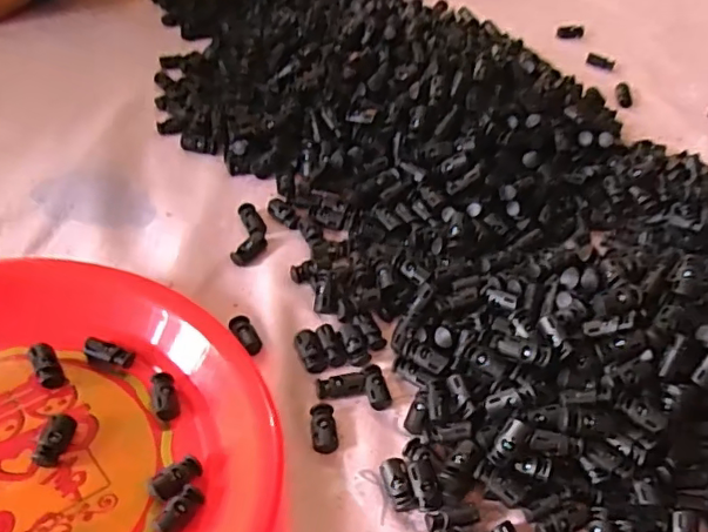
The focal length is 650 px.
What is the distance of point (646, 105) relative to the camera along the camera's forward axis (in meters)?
0.60

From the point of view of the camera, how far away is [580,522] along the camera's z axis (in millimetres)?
321

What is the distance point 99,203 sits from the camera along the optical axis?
474 mm

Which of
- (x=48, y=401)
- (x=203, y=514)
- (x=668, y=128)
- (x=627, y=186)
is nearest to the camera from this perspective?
(x=203, y=514)

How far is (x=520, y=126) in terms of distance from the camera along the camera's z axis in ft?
1.63

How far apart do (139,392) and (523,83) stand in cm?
37.5

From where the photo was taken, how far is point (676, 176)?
0.49 meters

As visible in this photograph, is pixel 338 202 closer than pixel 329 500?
No

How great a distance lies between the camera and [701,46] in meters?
0.68

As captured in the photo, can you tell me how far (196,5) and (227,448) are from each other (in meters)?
0.46

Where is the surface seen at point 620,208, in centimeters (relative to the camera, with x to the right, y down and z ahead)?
(19.9, -4.1, 49.0)

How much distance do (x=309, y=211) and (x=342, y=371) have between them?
13.8cm

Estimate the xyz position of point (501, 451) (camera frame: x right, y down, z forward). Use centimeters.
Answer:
(7.7, 9.7, 32.9)

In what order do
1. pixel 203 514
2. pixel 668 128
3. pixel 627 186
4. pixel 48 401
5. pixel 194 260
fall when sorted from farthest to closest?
pixel 668 128 → pixel 627 186 → pixel 194 260 → pixel 48 401 → pixel 203 514

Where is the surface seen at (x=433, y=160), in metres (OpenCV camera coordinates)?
(0.058, -0.074, 0.483)

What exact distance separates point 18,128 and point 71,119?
0.04 meters

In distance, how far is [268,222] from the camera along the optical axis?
471 mm

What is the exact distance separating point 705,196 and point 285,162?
0.998 ft

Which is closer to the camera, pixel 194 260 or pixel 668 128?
pixel 194 260

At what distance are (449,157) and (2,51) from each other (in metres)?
0.40

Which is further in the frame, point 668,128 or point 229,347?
point 668,128

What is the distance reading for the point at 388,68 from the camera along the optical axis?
52.2 centimetres

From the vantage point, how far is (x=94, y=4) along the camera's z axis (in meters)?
0.67
